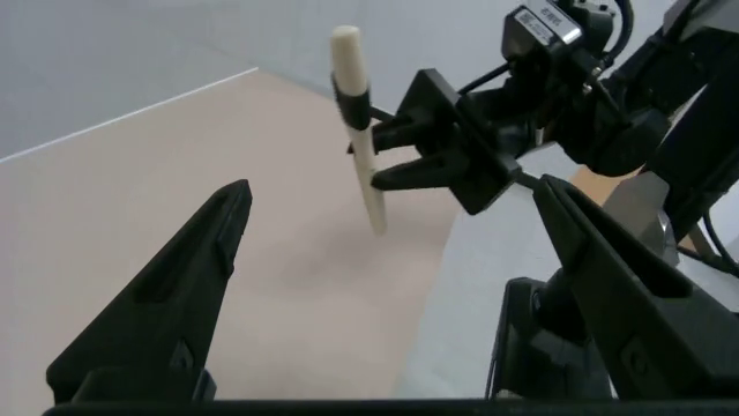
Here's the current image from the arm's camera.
1. What is the distance between the camera and the surface at (141, 79) (centimeters)? A rough figure will do.
68 cm
2. dist the surface at (24, 185) to the surface at (141, 79) (centimeters)? A rough figure will do.
28 cm
3. Let me know the depth of the surface at (181, 44). (in centimeters) A rough figure will do.
73 cm
4. Measure the straight-line distance from the surface at (267, 268) to the surface at (594, 260). (in centimeters) A rough figure will do.
44 cm
5. depth of the surface at (267, 268)
(in centimeters) A rough figure will do.
49 cm
6. How far is the surface at (187, 205) located from the surface at (181, 44) (centimeters)? A rough figure will do.
39 cm
7. Check whether the surface at (187, 205) lies at a greater depth than the surface at (594, 260).
yes
